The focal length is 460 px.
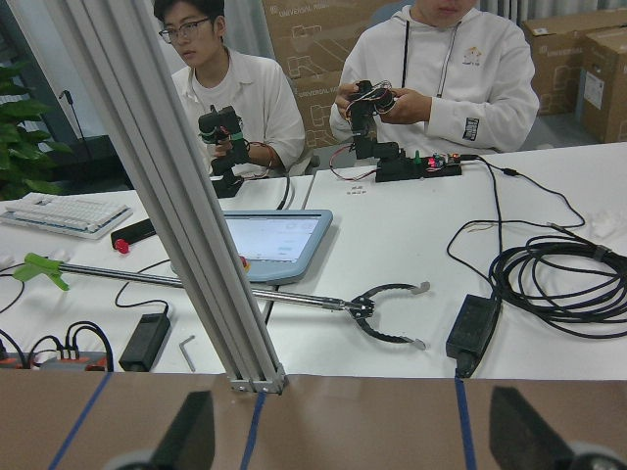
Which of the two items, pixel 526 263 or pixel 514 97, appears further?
pixel 514 97

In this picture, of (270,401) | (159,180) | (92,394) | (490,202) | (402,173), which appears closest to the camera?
(159,180)

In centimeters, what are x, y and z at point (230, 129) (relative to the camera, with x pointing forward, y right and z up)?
(110.9, -20.6, 25.6)

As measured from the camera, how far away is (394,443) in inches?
19.22

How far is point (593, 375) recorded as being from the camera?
586mm

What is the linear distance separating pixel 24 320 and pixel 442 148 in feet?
3.518

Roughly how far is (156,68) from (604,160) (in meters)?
0.963

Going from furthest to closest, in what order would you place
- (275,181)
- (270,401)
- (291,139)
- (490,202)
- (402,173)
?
1. (291,139)
2. (275,181)
3. (402,173)
4. (490,202)
5. (270,401)

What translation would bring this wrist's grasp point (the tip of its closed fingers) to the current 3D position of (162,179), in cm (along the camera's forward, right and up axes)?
(23.6, -14.5, 10.6)

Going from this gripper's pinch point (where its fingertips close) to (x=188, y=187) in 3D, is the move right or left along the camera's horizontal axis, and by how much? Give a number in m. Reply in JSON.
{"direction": "left", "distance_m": 0.123}

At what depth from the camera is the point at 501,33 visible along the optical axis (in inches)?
48.30

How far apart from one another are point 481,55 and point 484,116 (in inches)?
6.90

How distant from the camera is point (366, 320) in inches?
28.92

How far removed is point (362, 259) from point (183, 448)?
756 mm

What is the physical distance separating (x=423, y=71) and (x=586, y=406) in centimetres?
100.7

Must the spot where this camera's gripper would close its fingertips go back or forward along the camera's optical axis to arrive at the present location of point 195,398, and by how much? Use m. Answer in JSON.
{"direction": "back", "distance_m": 0.022}

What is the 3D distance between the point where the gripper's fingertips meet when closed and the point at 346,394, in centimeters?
40.9

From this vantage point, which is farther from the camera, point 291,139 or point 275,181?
point 291,139

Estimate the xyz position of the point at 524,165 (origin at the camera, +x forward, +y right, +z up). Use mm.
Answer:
(1012, 464, 154)

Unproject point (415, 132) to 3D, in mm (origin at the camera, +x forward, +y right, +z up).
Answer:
(1259, 277, 283)

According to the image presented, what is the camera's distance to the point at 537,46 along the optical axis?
255.9 centimetres

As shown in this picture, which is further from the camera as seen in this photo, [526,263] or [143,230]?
[143,230]

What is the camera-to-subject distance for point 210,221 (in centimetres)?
42.0

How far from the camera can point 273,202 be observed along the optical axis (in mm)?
1095

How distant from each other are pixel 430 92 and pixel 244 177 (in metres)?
0.562

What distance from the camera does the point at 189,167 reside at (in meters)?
0.390

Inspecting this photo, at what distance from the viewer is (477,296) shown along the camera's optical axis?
0.693m
